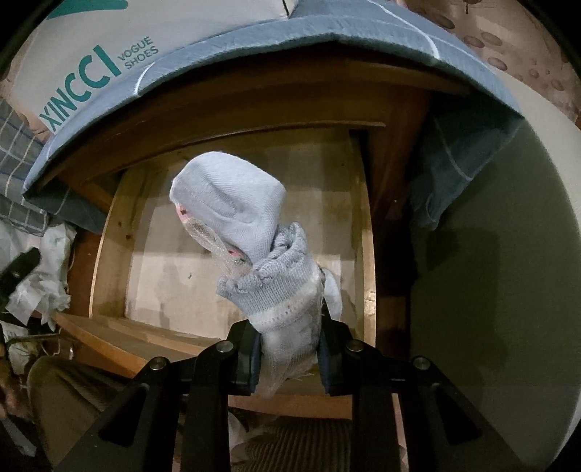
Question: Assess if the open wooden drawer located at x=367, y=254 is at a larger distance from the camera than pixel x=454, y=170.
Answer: Yep.

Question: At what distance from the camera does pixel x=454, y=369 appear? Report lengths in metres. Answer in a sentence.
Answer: Pixel x=454, y=369 has a depth from the camera of 0.184 m.

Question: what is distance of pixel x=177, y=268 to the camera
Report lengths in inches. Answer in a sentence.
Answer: Relative to the camera, pixel x=177, y=268 sits at a depth of 11.1 in.

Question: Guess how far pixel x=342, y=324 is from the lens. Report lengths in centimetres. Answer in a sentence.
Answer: Pixel x=342, y=324 is at a depth of 9.9 cm.

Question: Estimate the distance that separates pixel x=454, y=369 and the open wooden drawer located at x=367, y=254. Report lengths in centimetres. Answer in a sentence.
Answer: As the crow flies, pixel x=454, y=369 to the open wooden drawer located at x=367, y=254 is 19.4 cm.

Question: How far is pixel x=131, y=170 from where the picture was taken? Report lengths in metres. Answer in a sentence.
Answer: The z-distance from the camera to pixel x=131, y=170 is 0.289 m.

